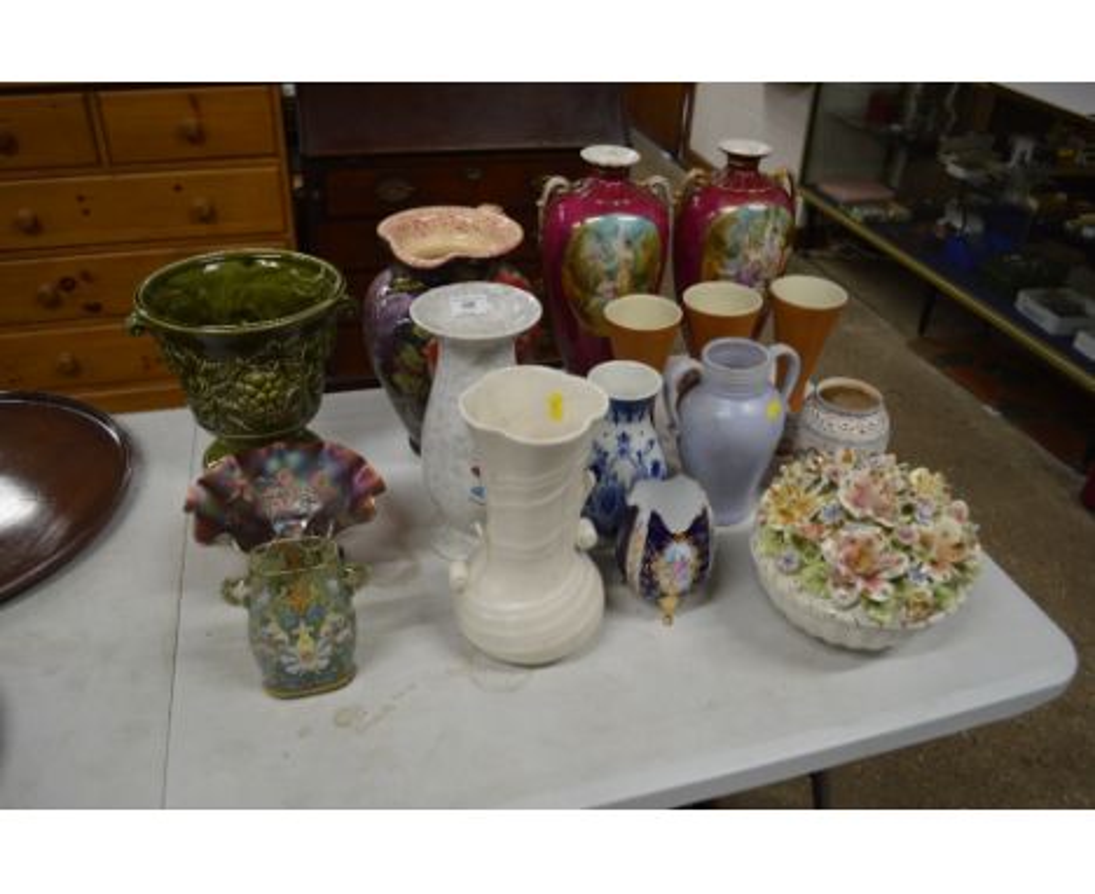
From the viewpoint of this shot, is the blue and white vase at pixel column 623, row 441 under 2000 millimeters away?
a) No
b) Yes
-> b
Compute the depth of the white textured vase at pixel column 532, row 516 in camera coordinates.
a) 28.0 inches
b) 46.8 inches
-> b
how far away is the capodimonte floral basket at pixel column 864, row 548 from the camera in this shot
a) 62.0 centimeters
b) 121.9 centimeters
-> b
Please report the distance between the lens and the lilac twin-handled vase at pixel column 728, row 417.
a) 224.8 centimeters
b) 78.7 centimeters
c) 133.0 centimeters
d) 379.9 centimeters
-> c
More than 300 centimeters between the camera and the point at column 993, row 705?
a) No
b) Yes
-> a
